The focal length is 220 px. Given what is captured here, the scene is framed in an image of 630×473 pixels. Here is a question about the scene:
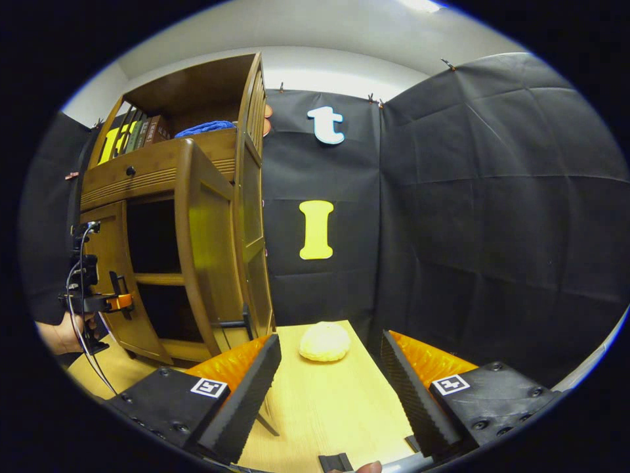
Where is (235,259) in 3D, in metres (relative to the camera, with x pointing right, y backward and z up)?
(-0.171, -0.426, -0.055)

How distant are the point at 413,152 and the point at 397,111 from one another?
1.212 ft

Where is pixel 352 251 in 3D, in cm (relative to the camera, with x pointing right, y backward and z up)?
(20.5, -114.9, -9.7)

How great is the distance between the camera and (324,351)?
57.6 cm

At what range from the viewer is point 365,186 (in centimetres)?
112.8

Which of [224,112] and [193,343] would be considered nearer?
[193,343]

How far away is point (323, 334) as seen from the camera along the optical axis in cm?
63.8

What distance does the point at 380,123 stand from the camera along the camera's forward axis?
3.672ft

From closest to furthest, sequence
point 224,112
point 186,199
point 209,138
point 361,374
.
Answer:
1. point 186,199
2. point 209,138
3. point 361,374
4. point 224,112

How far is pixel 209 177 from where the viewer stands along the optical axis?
217 mm

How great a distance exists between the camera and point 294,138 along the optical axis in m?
1.003

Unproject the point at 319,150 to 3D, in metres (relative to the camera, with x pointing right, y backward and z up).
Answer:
(0.017, -1.043, 0.525)

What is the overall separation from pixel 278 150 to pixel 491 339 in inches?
52.82

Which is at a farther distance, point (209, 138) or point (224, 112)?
point (224, 112)

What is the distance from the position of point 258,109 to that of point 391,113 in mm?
841

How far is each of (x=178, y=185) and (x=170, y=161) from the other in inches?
14.17

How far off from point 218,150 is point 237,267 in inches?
11.58

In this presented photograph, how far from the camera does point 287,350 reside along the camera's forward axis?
69.4 centimetres

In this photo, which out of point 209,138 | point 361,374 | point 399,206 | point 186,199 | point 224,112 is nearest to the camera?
point 186,199

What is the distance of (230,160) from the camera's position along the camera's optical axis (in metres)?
0.402

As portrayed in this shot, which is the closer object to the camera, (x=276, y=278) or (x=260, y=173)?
(x=260, y=173)

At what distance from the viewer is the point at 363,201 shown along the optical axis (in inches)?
44.67

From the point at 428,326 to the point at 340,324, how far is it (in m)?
0.424
